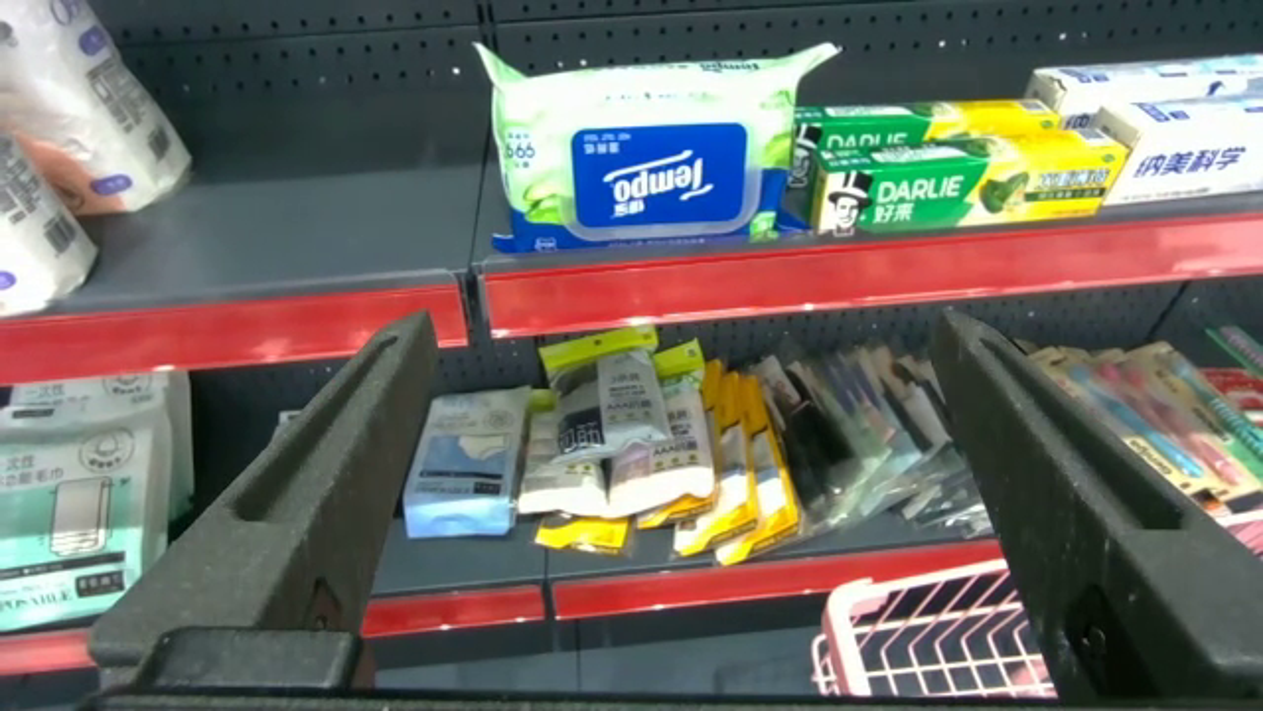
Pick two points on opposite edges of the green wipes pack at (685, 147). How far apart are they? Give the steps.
Actual size ≈ 17.3 cm
Endpoints: (500, 149), (792, 147)
Size in pixels = √((792 − 500)² + (149 − 147)²) = 292 px
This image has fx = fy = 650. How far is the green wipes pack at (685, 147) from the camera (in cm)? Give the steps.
Distance = focal length × actual size / size in pixels = 650 × 17.3 / 292 = 38.5 cm
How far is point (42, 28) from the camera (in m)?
0.392
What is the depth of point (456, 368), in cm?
81.8
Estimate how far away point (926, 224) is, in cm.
44.3
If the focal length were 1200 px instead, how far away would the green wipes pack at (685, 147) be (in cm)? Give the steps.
Distance = focal length × actual size / size in pixels = 1200 × 17.3 / 292 = 71.1 cm
